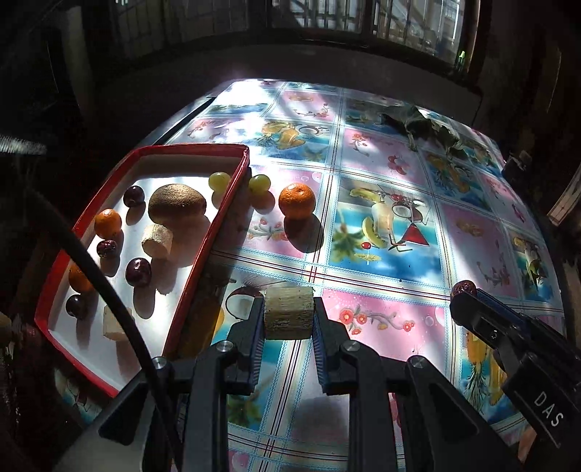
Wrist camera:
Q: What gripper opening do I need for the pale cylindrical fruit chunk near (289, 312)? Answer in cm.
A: My estimate is 2.4cm.
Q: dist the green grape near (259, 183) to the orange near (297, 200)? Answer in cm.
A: The distance is about 5.6cm.
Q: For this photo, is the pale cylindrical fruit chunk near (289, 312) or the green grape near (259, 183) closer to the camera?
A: It's the pale cylindrical fruit chunk.
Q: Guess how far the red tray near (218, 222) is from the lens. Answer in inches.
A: It's 7.7in away.
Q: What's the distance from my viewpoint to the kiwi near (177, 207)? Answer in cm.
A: Around 19.2cm.
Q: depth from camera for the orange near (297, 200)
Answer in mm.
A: Estimated at 205mm.
